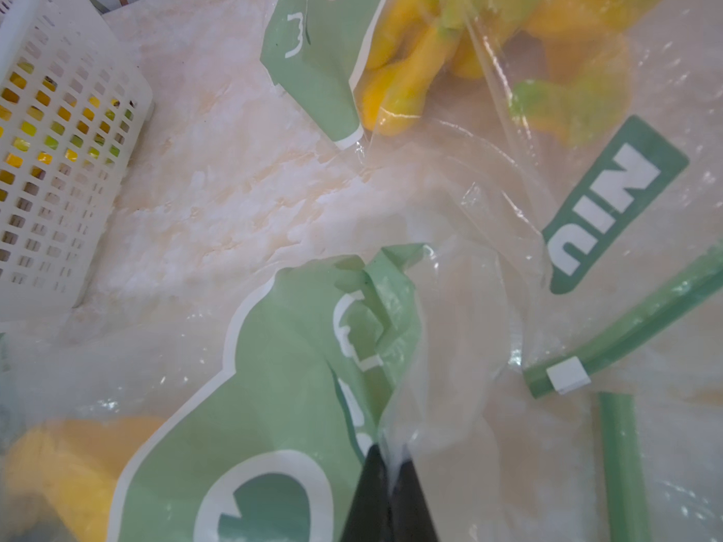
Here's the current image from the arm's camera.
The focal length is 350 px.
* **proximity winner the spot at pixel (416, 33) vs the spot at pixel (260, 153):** spot at pixel (416, 33)
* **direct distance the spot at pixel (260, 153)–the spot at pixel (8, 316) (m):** 0.186
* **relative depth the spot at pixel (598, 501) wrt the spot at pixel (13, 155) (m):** -0.097
